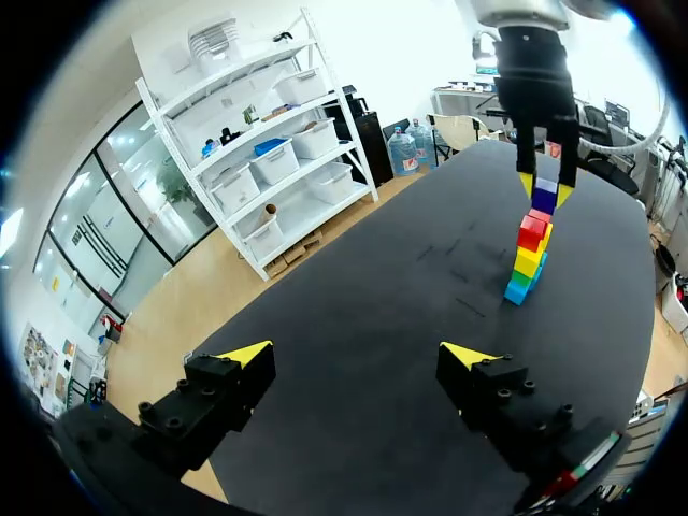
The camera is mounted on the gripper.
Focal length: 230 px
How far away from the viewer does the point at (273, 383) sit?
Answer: Approximately 30 cm.
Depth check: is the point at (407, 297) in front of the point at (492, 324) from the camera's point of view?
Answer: No.
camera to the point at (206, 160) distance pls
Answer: I'd estimate 106 cm.
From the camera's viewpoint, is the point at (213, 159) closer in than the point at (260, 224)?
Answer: Yes.
